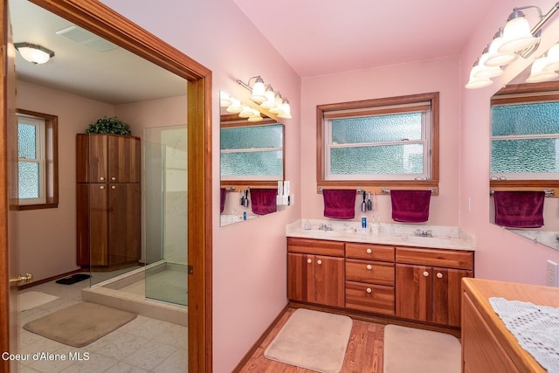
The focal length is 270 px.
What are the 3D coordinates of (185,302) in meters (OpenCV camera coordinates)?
(-0.92, 1.13, 2.65)

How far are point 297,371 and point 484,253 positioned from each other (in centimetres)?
164

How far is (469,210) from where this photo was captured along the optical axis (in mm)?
2363

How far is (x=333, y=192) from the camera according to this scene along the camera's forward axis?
2.99 metres

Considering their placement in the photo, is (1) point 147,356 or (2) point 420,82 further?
(2) point 420,82

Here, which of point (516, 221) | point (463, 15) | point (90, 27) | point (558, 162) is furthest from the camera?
point (463, 15)

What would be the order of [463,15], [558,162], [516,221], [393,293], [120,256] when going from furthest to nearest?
[120,256], [393,293], [463,15], [516,221], [558,162]

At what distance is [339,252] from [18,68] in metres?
3.90

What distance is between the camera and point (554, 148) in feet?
3.95

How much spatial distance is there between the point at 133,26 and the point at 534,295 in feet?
6.01

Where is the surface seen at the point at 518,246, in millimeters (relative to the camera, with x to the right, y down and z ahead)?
(1356, 342, 1542)

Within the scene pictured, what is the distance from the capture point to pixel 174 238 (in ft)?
10.1

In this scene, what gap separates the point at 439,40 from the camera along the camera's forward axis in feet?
7.72

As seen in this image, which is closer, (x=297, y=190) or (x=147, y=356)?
(x=147, y=356)

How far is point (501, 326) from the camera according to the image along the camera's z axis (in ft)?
2.56

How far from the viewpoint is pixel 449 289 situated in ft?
7.61

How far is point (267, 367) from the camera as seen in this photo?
196 cm

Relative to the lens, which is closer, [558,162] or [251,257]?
[558,162]

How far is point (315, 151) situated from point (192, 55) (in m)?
1.94

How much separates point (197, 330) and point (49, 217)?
3.25m

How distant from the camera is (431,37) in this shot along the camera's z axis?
230 cm

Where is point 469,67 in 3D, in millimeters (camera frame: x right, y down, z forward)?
(1622, -1015, 2320)

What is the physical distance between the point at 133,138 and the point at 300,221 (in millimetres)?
2732
